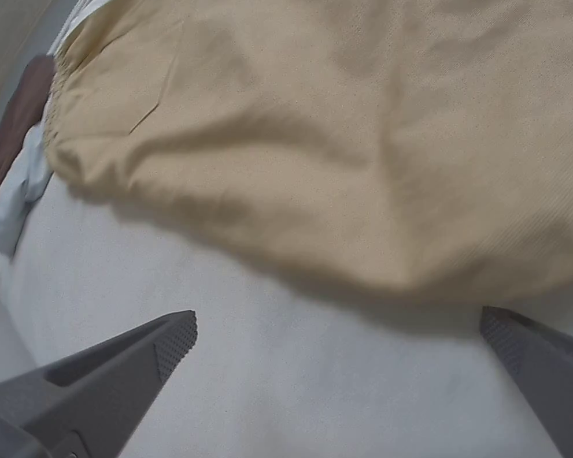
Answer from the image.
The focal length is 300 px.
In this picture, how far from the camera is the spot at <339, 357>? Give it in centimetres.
~11.4 centimetres

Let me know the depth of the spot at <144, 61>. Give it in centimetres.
~22.4 centimetres

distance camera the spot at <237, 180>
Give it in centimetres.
~14.3 centimetres

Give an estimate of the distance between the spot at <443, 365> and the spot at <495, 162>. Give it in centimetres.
~7.2 centimetres

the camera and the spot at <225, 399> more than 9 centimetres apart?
yes

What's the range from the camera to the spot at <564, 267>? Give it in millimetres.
~67 millimetres

